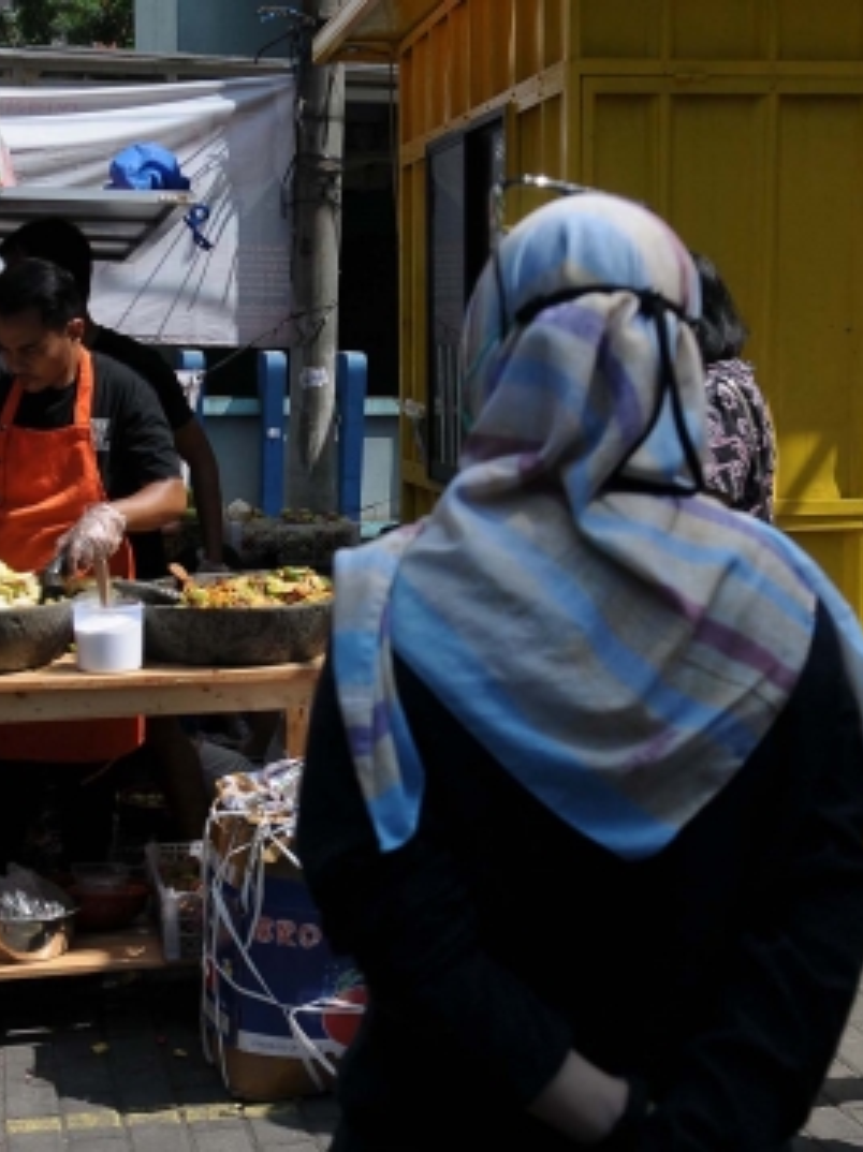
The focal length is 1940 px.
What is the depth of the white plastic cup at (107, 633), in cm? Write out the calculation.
Opposite edges: (94, 593), (94, 673)
Real size ≈ 19.5 cm
Size in the image = 673 - 593 = 80 px
Depth = focal length * real size / size in the image = 1940 * 19.5 / 80 = 472.9 cm
